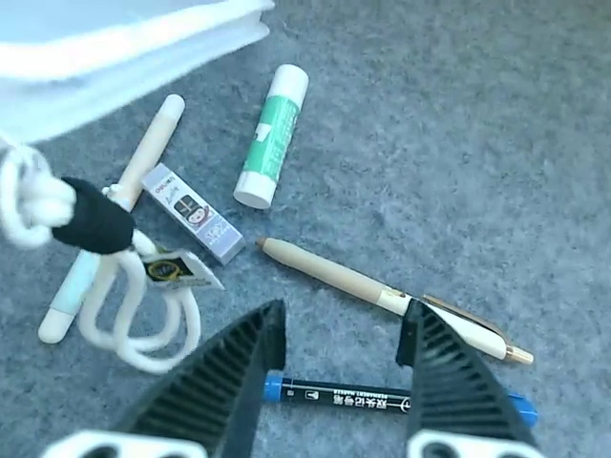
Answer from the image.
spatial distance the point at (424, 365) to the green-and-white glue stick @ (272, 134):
15.9 centimetres
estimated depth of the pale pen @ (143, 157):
22.9 centimetres
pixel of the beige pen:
(371, 284)
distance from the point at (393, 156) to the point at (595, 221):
11.6 centimetres
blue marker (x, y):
(344, 398)
